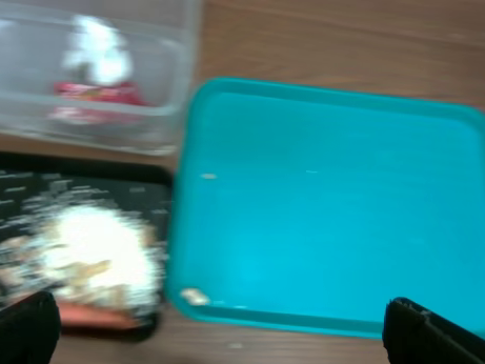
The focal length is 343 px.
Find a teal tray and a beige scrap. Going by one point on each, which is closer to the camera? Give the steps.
Teal tray: pixel (348, 211), depth ≈ 42.1 cm
Beige scrap: pixel (193, 298), depth ≈ 37.6 cm
Compare the depths: 37.6 < 42.1
Closer to the camera: beige scrap
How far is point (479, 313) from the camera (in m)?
0.395
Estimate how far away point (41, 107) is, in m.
0.350
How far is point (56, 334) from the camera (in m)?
0.095
